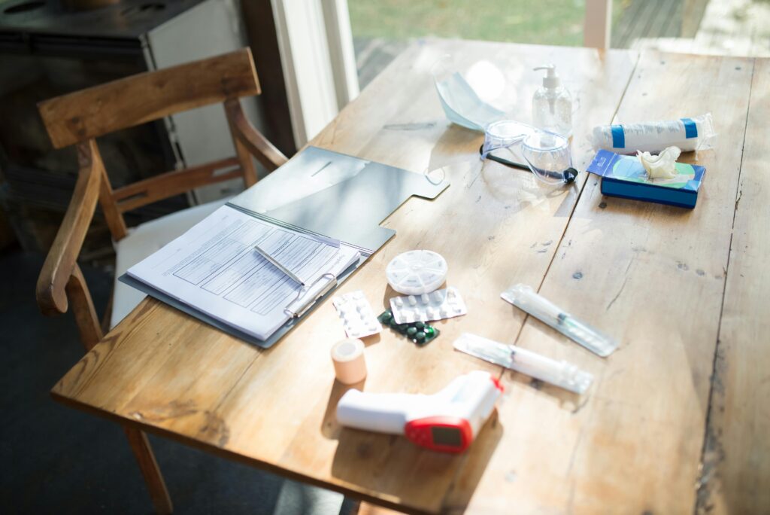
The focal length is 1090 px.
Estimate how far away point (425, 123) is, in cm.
177.4
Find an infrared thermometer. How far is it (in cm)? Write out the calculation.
Pixel: (425, 412)
Edges: (338, 419), (493, 408)
Apparent size = √((493 − 338)² + (419 − 408)²) = 155 px
Real size ≈ 17.7 cm
Depth = focal length × real size ÷ apparent size = 1090 × 17.7 ÷ 155 = 124.5 cm
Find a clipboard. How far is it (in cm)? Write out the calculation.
Pixel: (317, 218)
Edges: (174, 306), (405, 169)
Apparent size = √((405 − 174)² + (306 − 169)²) = 269 px
Real size ≈ 39.7 cm
Depth = focal length × real size ÷ apparent size = 1090 × 39.7 ÷ 269 = 160.9 cm
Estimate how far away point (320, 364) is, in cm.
133.0
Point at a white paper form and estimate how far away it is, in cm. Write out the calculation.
Pixel: (243, 270)
Edges: (129, 270), (358, 257)
Apparent size = √((358 − 129)² + (270 − 257)²) = 229 px
Real size ≈ 31.2 cm
Depth = focal length × real size ÷ apparent size = 1090 × 31.2 ÷ 229 = 148.5 cm
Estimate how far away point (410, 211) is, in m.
1.563
